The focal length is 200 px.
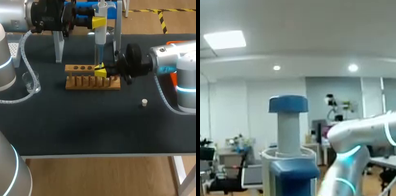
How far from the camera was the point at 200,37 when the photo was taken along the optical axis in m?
2.848

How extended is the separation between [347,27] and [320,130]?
296.9 centimetres

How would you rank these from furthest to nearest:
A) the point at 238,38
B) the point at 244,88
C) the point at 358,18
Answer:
the point at 244,88 → the point at 238,38 → the point at 358,18

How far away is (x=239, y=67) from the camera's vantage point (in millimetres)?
4383

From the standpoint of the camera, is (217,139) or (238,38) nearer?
(238,38)

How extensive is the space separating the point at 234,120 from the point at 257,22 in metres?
3.006

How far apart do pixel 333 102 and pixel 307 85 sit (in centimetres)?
325.4

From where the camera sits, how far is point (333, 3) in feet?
7.659

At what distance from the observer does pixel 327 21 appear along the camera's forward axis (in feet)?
9.269

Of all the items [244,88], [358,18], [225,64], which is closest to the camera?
[358,18]

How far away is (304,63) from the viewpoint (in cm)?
439.7

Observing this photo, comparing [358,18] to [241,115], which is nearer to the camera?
[358,18]

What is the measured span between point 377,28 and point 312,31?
40.82 inches

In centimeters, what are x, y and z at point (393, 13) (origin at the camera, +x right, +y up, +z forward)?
(133.7, 121.9, 248.6)

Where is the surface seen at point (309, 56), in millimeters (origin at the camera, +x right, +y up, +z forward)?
(223, 836, 4017)

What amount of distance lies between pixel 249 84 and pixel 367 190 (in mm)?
3819

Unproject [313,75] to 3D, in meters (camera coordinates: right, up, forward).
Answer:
(0.429, 0.613, 5.502)

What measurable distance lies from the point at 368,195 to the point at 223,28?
3.472m

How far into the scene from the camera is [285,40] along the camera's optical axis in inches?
135.27

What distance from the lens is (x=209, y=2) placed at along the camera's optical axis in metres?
2.010

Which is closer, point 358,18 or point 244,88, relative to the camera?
point 358,18

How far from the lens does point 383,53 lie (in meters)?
4.106

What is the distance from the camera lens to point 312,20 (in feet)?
9.169
